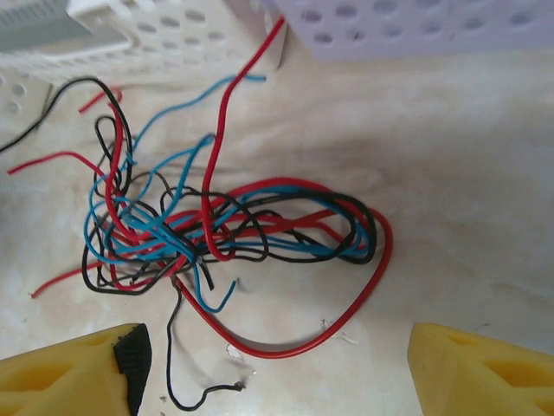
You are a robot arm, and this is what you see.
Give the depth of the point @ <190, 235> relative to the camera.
6.4 in
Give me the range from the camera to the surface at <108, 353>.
2.9 in
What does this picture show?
It shows a messy bundle of red, blue and black wires on a light surface, with perforated plastic containers behind it and yellow gripper fingers in front.
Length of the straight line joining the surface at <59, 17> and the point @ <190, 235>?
4.2 in
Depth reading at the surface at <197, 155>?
7.9 in
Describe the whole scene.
A tangled bundle of red, blue and black wires lies on a pale, slightly marked surface. Behind it, along the top of the photo, are a white and a lavender plastic container with holes in their sides. Two yellow gripper fingers reach in from the bottom left and bottom right corners.
